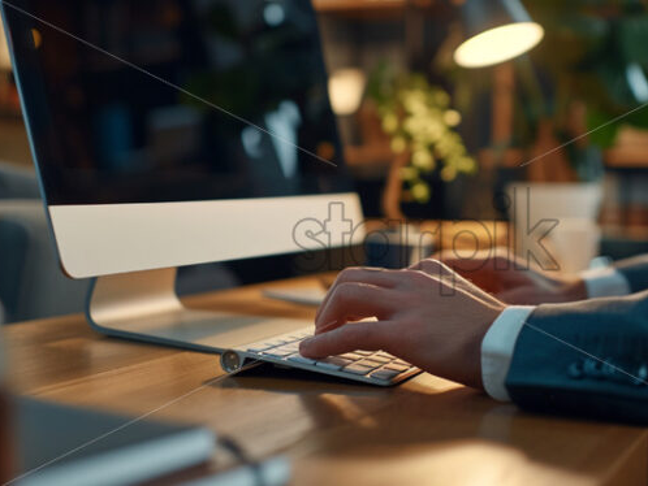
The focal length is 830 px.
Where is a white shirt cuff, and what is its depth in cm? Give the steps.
Pixel: (501, 348)
Edges: (489, 395), (514, 306)
Apparent span = √((514 − 489)² + (395 − 306)²) = 92 px
Real span ≈ 6.7 cm
Depth = focal length × real span ÷ apparent span = 830 × 6.7 ÷ 92 = 60.4 cm
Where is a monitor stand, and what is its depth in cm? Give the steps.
Pixel: (171, 317)
Edges: (87, 299), (311, 325)
Apparent span = √((311 − 87)² + (325 − 299)²) = 226 px
Real span ≈ 23.2 cm
Depth = focal length × real span ÷ apparent span = 830 × 23.2 ÷ 226 = 85.2 cm
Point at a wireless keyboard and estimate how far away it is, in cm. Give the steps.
Pixel: (329, 364)
Edges: (225, 351), (420, 372)
Apparent span = √((420 − 225)² + (372 − 351)²) = 196 px
Real span ≈ 15.7 cm
Depth = focal length × real span ÷ apparent span = 830 × 15.7 ÷ 196 = 66.5 cm
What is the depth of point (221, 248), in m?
0.892
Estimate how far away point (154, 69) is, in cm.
83.0
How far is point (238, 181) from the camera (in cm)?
93.4
